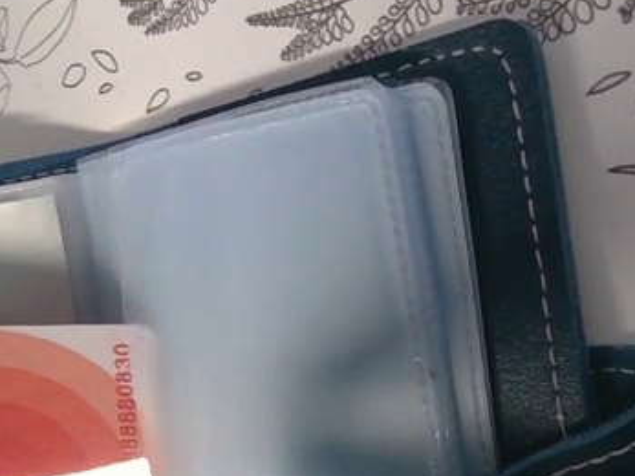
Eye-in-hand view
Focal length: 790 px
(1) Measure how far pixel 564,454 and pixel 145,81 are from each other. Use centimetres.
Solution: Around 9.0cm.
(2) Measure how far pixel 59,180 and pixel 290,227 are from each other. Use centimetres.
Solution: Around 4.9cm.
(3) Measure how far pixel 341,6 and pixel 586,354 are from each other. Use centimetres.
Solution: Around 5.7cm.
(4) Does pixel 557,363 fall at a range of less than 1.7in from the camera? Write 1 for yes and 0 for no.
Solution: 0
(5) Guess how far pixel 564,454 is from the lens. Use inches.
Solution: Around 3.3in.
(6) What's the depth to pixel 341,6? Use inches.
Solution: Around 4.3in.
